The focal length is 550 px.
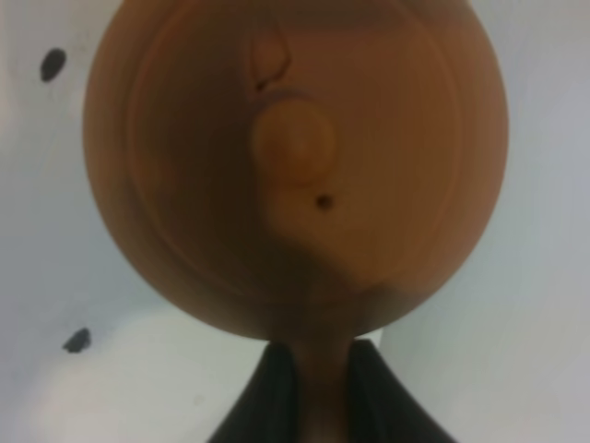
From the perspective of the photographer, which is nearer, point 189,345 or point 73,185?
point 73,185

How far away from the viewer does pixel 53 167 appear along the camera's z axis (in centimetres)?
15.7

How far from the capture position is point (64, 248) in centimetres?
16.9

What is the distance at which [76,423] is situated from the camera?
200mm

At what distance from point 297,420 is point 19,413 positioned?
4.73 inches

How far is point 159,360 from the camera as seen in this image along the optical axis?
0.716 feet

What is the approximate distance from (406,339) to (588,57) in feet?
0.610

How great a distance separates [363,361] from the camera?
103 millimetres

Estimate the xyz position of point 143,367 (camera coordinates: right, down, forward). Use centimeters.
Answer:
(-5.7, 5.4, 21.4)

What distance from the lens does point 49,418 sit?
0.190 metres

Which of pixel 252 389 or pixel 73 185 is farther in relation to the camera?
pixel 73 185

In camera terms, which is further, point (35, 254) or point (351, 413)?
point (35, 254)

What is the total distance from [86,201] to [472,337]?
9.47 inches

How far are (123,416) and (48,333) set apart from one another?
57 mm

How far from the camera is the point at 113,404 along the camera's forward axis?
0.689 feet

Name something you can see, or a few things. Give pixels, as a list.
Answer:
- brown teapot (295, 166)

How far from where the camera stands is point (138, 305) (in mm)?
199

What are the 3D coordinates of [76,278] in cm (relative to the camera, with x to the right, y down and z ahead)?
(-6.8, 1.7, 17.7)
